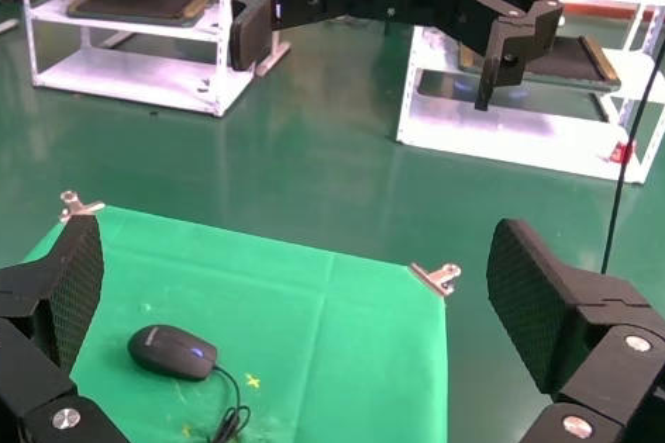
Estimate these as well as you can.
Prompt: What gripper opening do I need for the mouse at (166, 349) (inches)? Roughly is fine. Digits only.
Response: 2

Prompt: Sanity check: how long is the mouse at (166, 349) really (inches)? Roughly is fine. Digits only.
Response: 4

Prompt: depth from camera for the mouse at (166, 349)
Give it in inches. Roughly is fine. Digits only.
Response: 28

